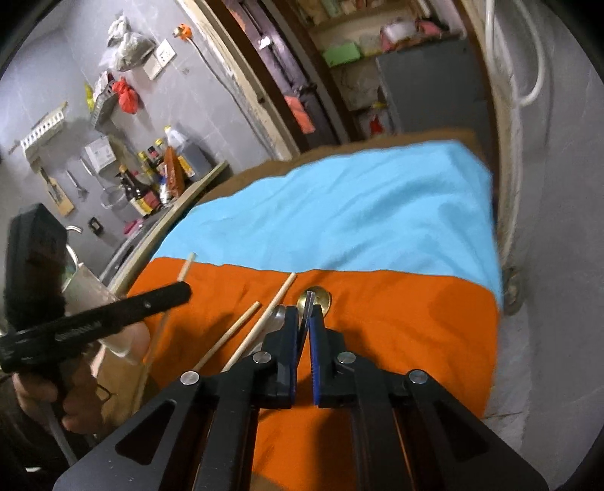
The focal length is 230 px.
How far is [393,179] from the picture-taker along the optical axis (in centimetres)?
18.7

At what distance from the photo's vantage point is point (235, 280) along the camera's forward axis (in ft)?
0.739

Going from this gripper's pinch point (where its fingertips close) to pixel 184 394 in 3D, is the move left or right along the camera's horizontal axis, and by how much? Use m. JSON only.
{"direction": "left", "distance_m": 0.038}

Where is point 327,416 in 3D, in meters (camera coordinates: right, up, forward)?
(0.015, -0.092, 0.106)

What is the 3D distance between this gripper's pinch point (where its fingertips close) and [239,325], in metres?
0.079

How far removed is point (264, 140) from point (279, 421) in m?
0.746

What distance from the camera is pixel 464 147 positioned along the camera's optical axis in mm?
175

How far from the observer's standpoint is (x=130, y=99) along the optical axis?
0.587 m

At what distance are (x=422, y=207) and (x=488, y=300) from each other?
0.089 meters

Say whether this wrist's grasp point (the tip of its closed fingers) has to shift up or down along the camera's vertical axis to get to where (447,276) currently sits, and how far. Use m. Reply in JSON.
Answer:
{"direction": "up", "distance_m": 0.020}

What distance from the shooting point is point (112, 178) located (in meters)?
0.800

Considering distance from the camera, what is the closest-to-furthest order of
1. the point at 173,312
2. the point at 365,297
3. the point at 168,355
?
1. the point at 365,297
2. the point at 168,355
3. the point at 173,312

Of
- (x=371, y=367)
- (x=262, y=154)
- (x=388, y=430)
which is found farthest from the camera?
(x=262, y=154)

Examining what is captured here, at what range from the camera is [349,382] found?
70mm

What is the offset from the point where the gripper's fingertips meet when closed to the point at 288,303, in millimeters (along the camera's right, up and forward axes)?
(-10, -4, 49)

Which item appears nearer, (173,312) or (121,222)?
(173,312)

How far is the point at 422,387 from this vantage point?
60 millimetres

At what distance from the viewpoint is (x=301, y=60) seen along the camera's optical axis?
1.001 metres

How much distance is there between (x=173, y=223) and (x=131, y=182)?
15.35 inches

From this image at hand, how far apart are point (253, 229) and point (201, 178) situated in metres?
0.637

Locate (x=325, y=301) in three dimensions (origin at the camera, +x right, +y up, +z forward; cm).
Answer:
(1.8, -3.5, 16.1)

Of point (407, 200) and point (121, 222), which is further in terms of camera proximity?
point (121, 222)

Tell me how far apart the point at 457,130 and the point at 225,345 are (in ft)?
1.122

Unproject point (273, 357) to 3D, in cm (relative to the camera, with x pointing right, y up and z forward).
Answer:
(-1.0, -4.0, 8.1)

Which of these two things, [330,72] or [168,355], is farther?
[330,72]

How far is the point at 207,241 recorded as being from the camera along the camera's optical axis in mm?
301

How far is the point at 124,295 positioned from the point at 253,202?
18.41 inches
